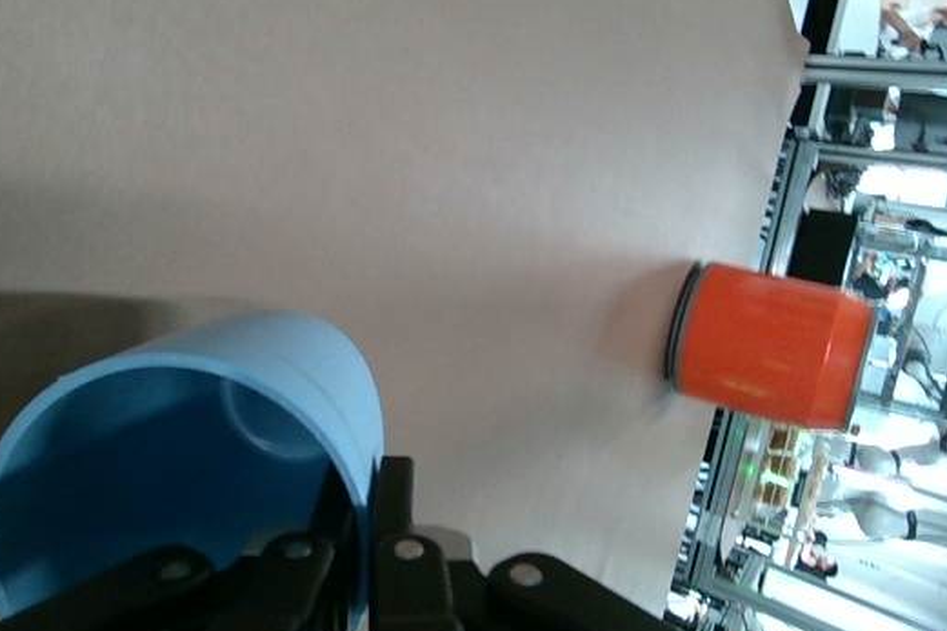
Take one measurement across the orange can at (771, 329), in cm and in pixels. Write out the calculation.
Physical span ≈ 17.3 cm
Opposite edges: (750, 414), (785, 279)
Span in pixels = sqrt((785 - 750)^2 + (414 - 279)^2) = 139 px
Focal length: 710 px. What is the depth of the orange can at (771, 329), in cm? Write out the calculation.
Distance = focal length * physical span / span in pixels = 710 * 17.3 / 139 = 88.4 cm
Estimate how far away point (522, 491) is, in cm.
56.7
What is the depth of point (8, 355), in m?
0.200
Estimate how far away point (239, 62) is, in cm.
24.6
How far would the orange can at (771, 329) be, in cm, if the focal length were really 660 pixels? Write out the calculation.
Distance = focal length * physical span / span in pixels = 660 * 17.3 / 139 = 82.1 cm
